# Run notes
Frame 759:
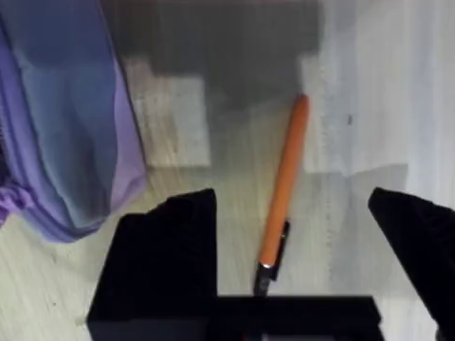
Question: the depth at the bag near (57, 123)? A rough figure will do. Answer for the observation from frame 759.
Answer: 13 centimeters.

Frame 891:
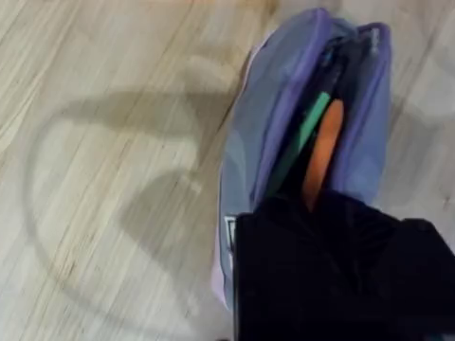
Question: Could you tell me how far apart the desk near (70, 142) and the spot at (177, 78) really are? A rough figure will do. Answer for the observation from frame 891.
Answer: 10 centimeters.

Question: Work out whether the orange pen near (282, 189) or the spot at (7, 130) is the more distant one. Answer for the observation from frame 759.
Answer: The orange pen near (282, 189).

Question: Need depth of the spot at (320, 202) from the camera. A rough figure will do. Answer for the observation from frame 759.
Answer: 23 centimeters.

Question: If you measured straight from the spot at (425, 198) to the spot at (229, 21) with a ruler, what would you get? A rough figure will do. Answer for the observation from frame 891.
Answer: 23 centimeters.

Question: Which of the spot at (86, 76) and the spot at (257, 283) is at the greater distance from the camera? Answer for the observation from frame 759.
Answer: The spot at (257, 283).

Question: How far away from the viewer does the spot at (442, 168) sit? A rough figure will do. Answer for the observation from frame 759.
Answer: 24 centimeters.

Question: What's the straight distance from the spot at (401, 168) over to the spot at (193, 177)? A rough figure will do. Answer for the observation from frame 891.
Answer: 18 centimeters.

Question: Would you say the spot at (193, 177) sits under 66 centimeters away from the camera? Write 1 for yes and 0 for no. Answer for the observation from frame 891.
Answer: 1

